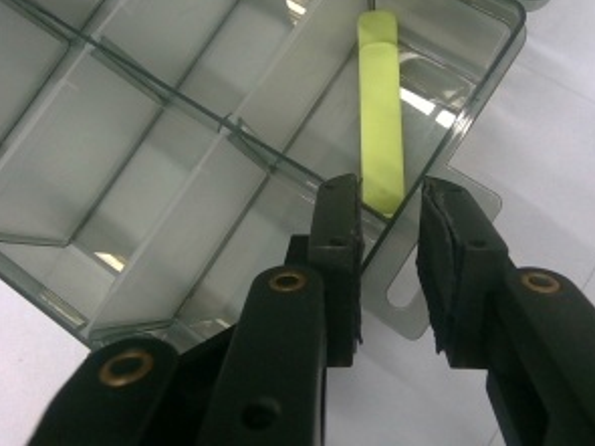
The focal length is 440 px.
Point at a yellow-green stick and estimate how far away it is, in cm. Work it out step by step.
Location: (382, 176)
Edges: (361, 113), (399, 112)
Span in pixels = sqrt((399 - 361)**2 + (113 - 112)**2) = 38 px
Physical span ~ 1.2 cm
Depth = focal length * physical span / span in pixels = 440 * 1.2 / 38 = 13.9 cm
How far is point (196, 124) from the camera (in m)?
0.158
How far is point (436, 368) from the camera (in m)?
0.135
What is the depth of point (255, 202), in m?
0.149
